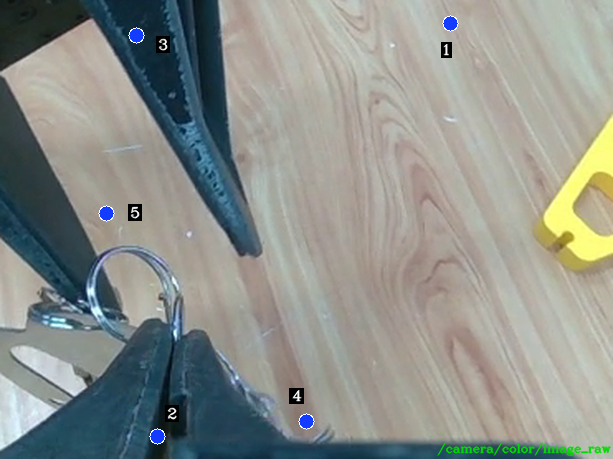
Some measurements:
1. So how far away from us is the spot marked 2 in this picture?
0.096 m
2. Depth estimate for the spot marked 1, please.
0.485 m
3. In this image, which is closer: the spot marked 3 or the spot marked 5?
The spot marked 3
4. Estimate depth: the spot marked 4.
0.365 m
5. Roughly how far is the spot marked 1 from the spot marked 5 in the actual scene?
0.256 m
